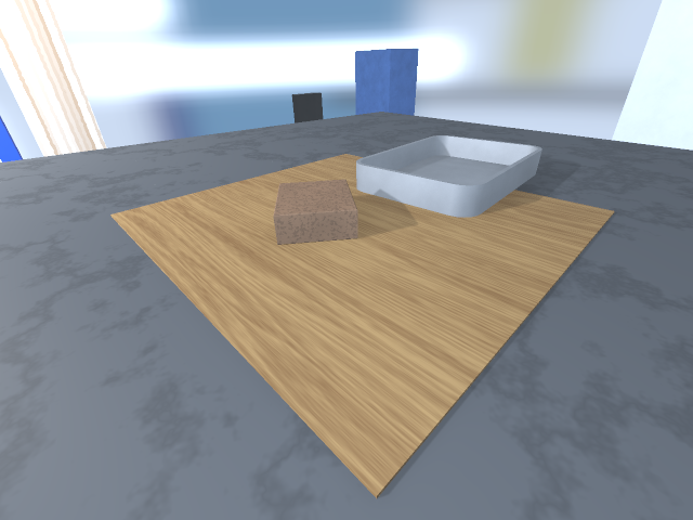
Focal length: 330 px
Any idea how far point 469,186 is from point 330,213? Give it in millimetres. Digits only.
146
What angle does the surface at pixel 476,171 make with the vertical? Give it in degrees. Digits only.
90
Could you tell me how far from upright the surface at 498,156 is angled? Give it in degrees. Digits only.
0
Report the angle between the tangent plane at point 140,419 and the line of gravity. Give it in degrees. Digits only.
90
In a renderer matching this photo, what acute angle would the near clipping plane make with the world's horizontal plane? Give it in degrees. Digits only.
59
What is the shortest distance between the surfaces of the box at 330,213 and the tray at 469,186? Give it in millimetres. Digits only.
43
